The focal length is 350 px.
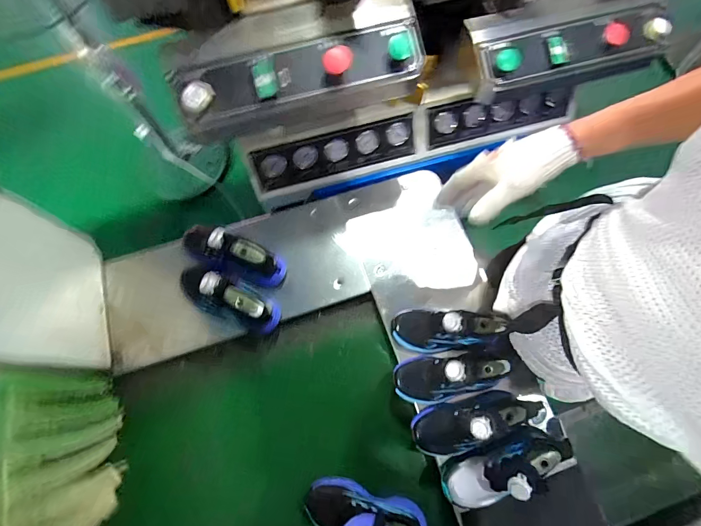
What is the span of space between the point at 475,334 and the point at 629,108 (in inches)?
15.31

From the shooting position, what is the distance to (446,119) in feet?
2.910

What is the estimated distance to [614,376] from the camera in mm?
360

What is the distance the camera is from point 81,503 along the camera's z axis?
1.707 ft

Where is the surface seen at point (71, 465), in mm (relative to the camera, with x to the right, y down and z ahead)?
(-426, 309, 527)

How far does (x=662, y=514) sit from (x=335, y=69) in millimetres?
1326

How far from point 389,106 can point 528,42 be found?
0.981 ft

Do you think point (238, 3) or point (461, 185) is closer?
point (461, 185)

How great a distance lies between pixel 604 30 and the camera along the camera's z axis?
0.684 metres

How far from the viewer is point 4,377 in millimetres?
472

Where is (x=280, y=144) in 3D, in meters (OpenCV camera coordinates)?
(-0.165, -0.279, 0.814)

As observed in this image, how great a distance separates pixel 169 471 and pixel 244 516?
0.170 m

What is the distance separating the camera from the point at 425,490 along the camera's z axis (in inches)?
25.06

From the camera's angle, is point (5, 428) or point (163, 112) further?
point (163, 112)

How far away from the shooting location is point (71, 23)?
989 millimetres

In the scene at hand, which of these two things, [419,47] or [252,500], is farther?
[252,500]

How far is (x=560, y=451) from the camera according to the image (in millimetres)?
543

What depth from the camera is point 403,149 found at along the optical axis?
897 millimetres

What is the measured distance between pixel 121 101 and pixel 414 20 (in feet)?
3.750

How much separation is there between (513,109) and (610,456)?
103.9cm

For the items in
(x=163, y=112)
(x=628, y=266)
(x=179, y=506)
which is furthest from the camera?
(x=163, y=112)

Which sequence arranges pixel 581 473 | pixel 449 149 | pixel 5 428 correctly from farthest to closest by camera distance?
pixel 581 473, pixel 449 149, pixel 5 428

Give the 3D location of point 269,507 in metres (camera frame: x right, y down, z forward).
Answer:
(-0.158, 0.476, 0.674)
